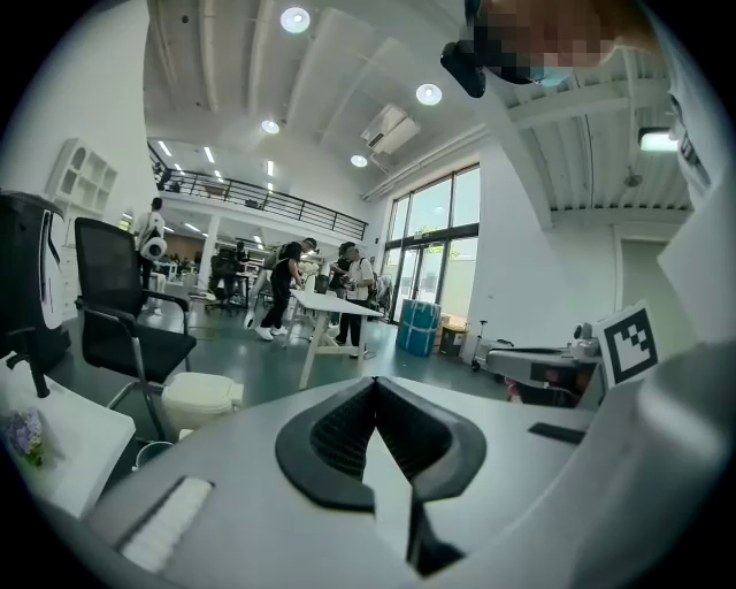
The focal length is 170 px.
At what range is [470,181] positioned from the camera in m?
3.263

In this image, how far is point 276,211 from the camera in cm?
475.3

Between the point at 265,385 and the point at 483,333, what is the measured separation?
3103mm

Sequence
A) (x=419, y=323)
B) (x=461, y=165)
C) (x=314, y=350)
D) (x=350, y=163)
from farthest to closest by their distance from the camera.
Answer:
(x=350, y=163) → (x=461, y=165) → (x=419, y=323) → (x=314, y=350)

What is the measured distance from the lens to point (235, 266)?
2444mm

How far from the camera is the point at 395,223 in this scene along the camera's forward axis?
219.72 inches

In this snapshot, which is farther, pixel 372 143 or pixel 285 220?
pixel 285 220

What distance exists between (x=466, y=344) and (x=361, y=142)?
6079mm

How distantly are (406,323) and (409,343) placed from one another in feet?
1.083

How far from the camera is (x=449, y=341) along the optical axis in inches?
109.20

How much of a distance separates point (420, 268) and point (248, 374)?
4134mm

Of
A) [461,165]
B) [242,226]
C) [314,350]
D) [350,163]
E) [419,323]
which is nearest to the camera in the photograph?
[314,350]

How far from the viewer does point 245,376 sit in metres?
1.166

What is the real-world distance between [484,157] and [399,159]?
283.7 centimetres

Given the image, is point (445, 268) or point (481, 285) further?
point (445, 268)

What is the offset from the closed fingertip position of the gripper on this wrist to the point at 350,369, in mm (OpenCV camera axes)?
(-226, 775, 1659)

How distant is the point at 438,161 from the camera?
361.5 cm

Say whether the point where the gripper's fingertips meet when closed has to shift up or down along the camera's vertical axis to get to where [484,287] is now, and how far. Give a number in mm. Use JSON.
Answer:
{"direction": "up", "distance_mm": 156}

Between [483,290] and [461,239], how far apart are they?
1.356 metres

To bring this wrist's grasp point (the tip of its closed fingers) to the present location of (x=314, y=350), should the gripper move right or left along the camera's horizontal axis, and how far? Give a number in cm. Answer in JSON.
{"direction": "left", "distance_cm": 38.2}

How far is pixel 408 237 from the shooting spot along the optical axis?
15.700 feet

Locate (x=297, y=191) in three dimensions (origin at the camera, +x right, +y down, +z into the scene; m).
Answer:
(-2.335, -3.243, 4.846)

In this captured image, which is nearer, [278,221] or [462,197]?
[462,197]

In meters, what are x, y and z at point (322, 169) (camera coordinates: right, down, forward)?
(-1.596, -4.117, 4.973)

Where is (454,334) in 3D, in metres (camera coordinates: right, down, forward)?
(1.415, 0.694, 2.708)

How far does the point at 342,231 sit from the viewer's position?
587.2 centimetres

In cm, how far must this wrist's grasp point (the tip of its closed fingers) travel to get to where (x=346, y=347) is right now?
119.1
